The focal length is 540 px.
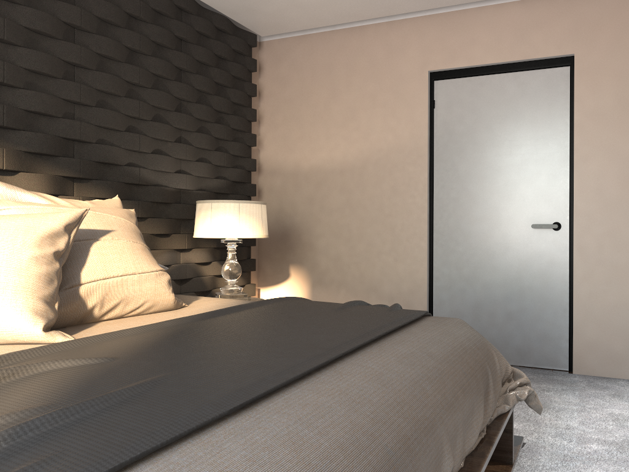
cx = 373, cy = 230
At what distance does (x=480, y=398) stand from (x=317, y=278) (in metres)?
2.71

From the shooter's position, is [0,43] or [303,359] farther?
[0,43]

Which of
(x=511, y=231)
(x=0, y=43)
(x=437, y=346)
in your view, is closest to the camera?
(x=437, y=346)

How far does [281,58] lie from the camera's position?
443 centimetres

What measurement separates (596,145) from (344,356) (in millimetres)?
2704

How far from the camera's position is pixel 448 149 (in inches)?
155

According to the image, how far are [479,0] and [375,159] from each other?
1315 millimetres

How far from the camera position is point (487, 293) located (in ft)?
12.5

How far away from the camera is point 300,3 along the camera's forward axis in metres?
3.76

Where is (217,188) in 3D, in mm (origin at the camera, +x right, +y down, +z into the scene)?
(-1128, -305, 3903)

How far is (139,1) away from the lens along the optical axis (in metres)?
3.21

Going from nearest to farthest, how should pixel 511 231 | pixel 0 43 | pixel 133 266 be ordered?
pixel 133 266
pixel 0 43
pixel 511 231

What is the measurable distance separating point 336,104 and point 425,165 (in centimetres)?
89

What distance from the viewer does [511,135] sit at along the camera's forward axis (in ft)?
12.3

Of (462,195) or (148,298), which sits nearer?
(148,298)

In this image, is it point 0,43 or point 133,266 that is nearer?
point 133,266

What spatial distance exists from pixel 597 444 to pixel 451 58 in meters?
2.66

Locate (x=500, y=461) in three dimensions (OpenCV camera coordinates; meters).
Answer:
(0.49, 0.90, 2.11)

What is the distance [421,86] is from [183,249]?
203 centimetres

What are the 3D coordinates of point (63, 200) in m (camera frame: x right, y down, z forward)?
(-1.24, -0.12, 2.16)

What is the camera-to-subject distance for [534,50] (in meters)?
3.64

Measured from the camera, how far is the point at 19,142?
8.44ft

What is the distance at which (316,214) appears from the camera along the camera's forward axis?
4298 millimetres
